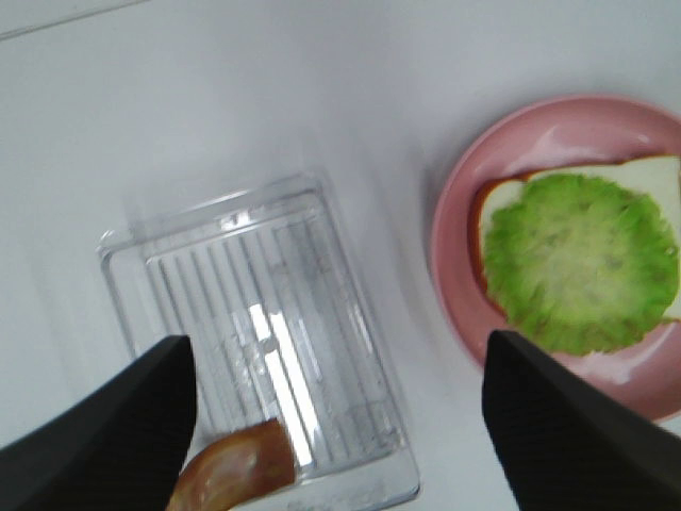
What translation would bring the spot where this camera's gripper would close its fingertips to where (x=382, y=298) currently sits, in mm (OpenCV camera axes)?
(29, 13, 229)

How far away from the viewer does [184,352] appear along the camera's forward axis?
0.362ft

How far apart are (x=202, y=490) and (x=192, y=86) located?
253 millimetres

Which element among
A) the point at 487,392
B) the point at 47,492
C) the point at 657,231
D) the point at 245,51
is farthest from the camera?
the point at 245,51

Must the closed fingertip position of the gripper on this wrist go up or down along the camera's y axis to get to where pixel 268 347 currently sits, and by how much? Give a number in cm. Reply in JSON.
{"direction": "down", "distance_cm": 4.4}

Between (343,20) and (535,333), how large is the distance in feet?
0.79

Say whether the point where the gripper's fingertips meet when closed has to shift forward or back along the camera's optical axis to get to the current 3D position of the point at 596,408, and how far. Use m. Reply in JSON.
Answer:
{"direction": "back", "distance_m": 0.036}

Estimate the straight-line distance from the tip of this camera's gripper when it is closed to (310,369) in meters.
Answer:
0.23

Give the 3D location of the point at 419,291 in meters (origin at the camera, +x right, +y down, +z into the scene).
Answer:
(0.054, 0.039, 0.350)

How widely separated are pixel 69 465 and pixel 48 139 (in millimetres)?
332

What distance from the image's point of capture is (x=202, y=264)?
0.35m

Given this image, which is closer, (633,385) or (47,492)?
(47,492)

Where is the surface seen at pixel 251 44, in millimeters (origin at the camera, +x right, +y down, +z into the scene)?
(-59, -127, 356)

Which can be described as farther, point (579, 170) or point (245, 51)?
point (245, 51)

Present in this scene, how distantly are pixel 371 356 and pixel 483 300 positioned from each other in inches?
3.21

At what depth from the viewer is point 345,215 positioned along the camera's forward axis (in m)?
0.35

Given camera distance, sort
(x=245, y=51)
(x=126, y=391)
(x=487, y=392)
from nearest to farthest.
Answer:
(x=126, y=391), (x=487, y=392), (x=245, y=51)

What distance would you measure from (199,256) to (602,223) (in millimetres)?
255

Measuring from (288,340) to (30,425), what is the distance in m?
0.17

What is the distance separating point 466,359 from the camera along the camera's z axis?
0.35 m

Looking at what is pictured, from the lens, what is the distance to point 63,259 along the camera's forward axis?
0.34 m

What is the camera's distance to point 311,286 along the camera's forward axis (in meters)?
0.35

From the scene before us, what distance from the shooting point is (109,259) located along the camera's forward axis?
345 mm

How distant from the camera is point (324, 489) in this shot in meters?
0.34

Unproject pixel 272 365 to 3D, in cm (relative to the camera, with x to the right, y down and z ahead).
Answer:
(-4.3, 8.7, 34.4)

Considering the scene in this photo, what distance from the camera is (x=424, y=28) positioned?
1.184ft

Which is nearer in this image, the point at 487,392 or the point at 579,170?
the point at 487,392
